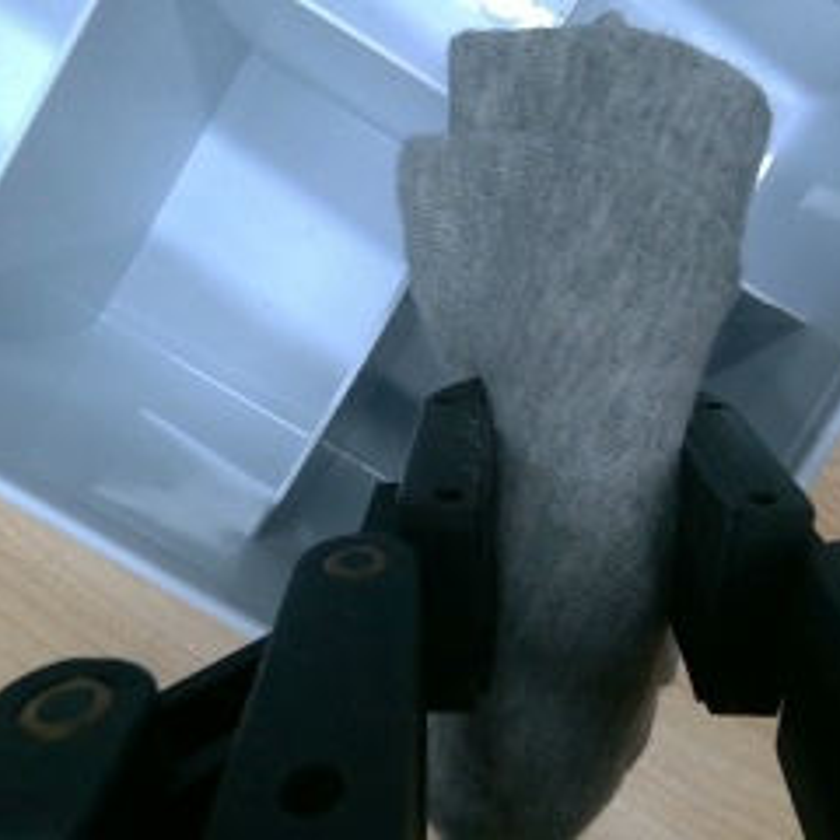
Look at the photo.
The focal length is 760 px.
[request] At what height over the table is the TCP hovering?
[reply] The drop is 6.9 centimeters.
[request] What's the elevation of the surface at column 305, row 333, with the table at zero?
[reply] Its height is 0.0 centimeters.
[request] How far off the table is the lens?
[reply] The camera is at 17.9 centimeters.
